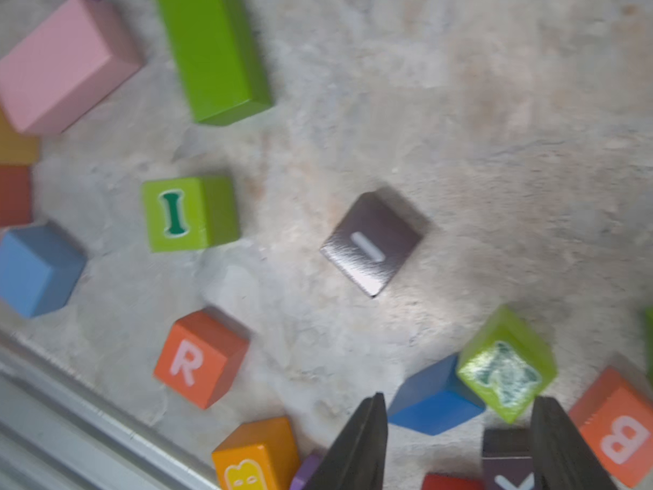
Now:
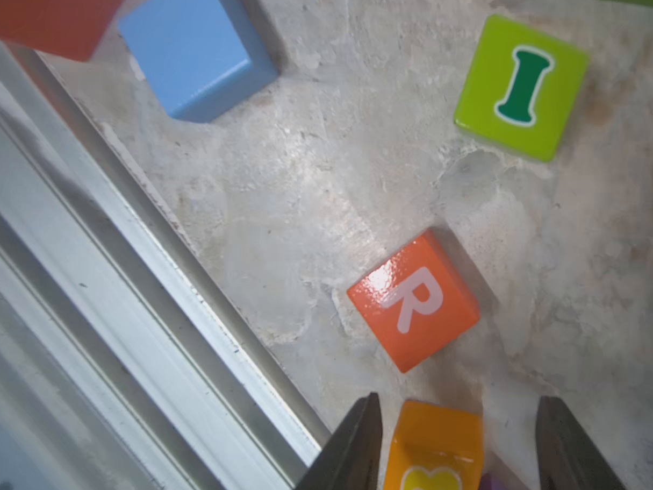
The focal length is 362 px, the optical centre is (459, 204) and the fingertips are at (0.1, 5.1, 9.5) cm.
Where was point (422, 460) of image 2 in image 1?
[231, 460]
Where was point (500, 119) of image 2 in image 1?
[170, 237]
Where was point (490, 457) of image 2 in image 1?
[306, 441]
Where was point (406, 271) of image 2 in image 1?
[175, 347]
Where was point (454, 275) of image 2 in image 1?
[209, 334]
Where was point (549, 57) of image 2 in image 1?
[179, 190]
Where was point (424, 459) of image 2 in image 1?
[233, 460]
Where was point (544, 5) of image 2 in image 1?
[199, 146]
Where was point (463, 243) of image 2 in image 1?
[224, 310]
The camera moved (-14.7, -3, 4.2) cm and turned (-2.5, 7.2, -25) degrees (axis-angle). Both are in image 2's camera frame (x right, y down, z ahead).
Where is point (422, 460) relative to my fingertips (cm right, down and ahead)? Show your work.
Same point in image 1: (231, 460)
Lens distortion: small
With the camera's turn undone = (231, 460) rotated by (2.5, -7.2, 25) degrees = (74, 325)
Disparity in x = 74 - 422 = -348 px
Pixels from centre = 74 - 459 = -385 px
Depth = (focal length * move right - pixels from centre * move ahead) / disparity = (362 * (-14.7) - (-385) * 4.2) / (-348) = (-5321.4 - (-1617)) / (-348) = -3704.4 / (-348) = 10.6 cm
Right of the camera ≈ -1.1 cm
Down from the camera ≈ 7.0 cm
From the fingertips = (right, down, depth) - fingertips = (-1.1, 7.0, 10.6) - (0.1, 5.1, 9.5) = (-1.2, 1.9, 1.1) cm
Between the fingers? no
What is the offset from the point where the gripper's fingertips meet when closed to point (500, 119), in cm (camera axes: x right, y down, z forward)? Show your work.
Same point in image 1: (170, 237)
Lens distortion: small
With the camera's turn undone = (170, 237) rotated by (2.5, -7.2, 25) degrees = (105, 73)
Disparity in x = 105 - 500 = -395 px
Pixels from centre = 105 - 459 = -354 px
Depth = (focal length * move right - pixels from centre * move ahead) / disparity = (362 * (-14.7) - (-354) * 4.2) / (-395) = (-5321.4 - (-1486.8)) / (-395) = -3834.6 / (-395) = 9.7 cm
Right of the camera ≈ 1.1 cm
Down from the camera ≈ -2.1 cm
From the fingertips = (right, down, depth) - fingertips = (1.1, -2.1, 9.7) - (0.1, 5.1, 9.5) = (1.0, -7.2, 0.2) cm
Between the fingers? no
